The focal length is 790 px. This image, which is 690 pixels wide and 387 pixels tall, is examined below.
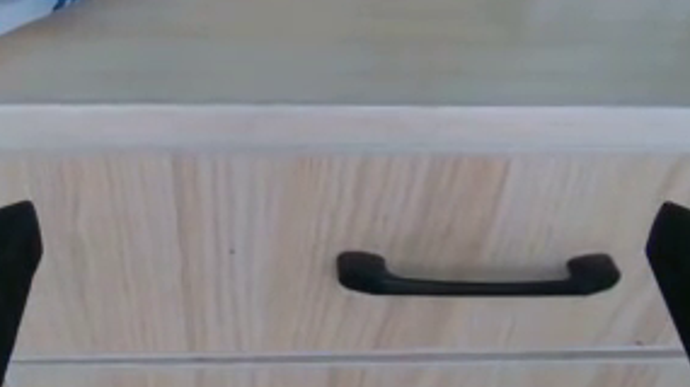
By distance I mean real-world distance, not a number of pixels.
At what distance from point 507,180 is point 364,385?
0.479 feet

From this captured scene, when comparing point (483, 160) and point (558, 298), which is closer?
point (483, 160)

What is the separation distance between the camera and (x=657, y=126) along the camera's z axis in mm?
335

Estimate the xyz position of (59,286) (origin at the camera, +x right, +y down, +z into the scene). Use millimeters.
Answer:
(-131, 43, 357)

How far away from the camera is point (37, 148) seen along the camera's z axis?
1.014 feet

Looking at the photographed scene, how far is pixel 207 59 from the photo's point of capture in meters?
0.332

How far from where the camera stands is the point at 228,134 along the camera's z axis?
0.311 m

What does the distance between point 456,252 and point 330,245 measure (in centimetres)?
5.8

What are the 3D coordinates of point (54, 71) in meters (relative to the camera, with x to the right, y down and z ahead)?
(-0.115, -0.048, 0.314)

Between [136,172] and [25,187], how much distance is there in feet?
0.152

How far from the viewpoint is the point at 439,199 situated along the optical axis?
13.73 inches

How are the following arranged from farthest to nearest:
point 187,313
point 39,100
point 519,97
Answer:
point 187,313
point 519,97
point 39,100

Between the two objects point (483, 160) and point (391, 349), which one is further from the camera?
point (391, 349)

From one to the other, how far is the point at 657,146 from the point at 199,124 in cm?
18.8

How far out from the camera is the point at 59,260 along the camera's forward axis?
34.7 cm

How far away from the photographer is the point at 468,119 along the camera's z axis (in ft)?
1.055

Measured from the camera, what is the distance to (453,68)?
1.123 feet
